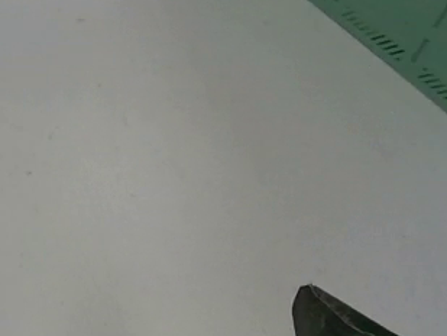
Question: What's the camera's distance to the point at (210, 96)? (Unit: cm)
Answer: 43.6 centimetres.

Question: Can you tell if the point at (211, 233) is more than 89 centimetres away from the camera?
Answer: No.

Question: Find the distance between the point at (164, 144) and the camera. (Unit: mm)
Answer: 406 millimetres.

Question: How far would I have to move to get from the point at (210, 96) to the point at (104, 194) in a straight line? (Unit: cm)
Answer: 11.6 centimetres.

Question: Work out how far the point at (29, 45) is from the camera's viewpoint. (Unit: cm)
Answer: 43.3 centimetres.

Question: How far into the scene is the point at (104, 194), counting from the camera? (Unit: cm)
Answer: 37.6 centimetres.

